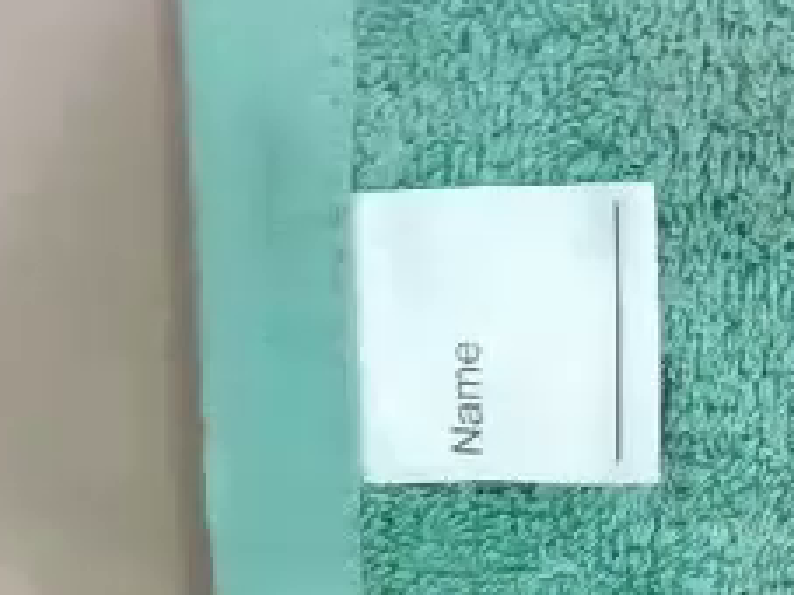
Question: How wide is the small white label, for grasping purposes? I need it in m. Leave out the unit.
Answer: 0.032

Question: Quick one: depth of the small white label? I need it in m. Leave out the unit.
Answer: 0.134

